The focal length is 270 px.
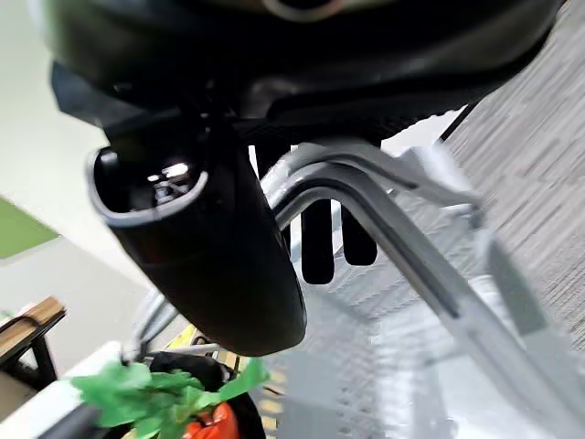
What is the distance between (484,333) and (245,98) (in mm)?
107

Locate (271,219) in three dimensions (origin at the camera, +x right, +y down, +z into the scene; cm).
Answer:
(-0.5, -0.3, 6.8)

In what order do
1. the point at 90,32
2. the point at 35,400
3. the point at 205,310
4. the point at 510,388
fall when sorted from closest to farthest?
the point at 90,32
the point at 205,310
the point at 510,388
the point at 35,400

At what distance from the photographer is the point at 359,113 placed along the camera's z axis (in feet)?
0.20

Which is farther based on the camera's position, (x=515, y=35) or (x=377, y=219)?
(x=377, y=219)

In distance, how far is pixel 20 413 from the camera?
0.14m

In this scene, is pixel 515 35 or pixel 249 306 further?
pixel 249 306

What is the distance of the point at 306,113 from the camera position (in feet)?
0.20

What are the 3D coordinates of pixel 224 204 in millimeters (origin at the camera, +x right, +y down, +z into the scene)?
(-14, -5, 56)

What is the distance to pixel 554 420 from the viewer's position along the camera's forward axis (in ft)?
0.38

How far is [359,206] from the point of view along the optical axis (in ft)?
0.27

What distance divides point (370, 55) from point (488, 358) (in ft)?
0.35

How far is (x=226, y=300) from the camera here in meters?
0.07

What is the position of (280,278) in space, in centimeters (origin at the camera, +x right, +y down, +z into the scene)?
(-0.3, 1.3, 7.1)

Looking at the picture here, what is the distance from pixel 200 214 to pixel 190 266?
0.040 feet

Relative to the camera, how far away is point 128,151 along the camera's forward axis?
5.6 cm

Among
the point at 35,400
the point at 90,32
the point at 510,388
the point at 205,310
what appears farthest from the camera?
the point at 35,400

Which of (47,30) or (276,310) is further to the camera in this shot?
(276,310)

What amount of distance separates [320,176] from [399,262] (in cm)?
3.8

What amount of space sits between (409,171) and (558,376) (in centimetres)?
20.4

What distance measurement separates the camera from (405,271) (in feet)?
0.29

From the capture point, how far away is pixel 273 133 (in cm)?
7.1
